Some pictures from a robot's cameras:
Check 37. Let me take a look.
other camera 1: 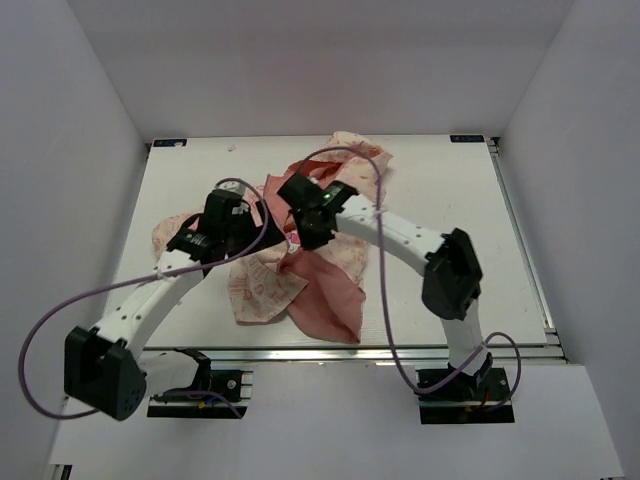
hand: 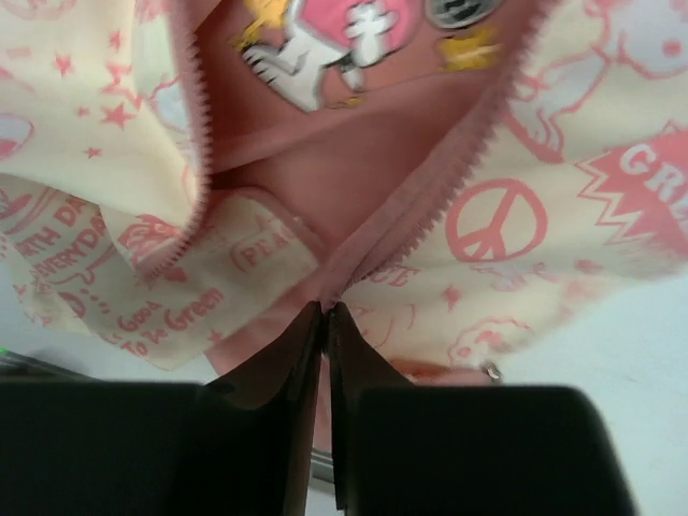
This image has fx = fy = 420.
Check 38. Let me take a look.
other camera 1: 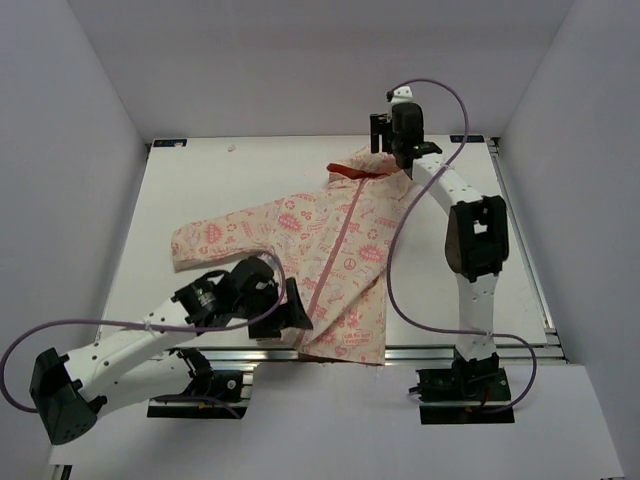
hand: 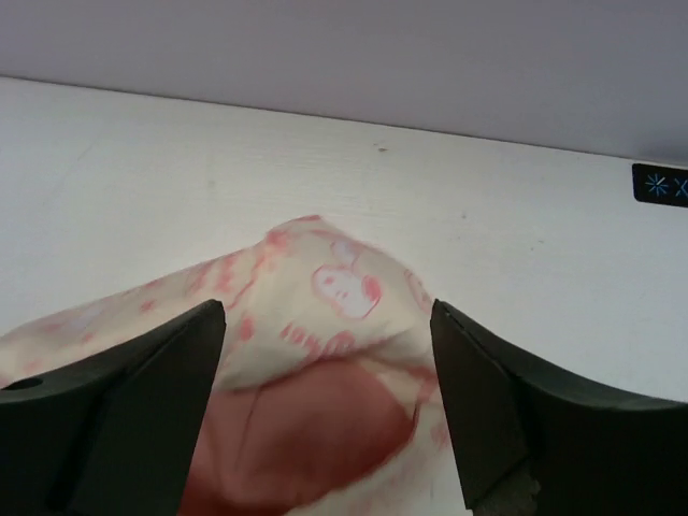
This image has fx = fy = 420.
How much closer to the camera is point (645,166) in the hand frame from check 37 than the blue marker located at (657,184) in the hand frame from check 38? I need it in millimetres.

113

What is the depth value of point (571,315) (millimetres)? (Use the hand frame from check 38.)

307

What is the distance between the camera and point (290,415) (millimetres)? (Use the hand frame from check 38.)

243

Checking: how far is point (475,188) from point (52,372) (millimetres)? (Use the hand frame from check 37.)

348

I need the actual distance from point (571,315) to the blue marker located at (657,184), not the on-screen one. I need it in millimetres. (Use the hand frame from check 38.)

136

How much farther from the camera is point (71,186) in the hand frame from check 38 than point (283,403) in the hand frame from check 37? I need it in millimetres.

241

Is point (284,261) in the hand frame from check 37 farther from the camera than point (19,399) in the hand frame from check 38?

yes

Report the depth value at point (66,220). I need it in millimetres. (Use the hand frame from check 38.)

299

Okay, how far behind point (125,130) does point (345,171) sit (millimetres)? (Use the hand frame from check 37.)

51

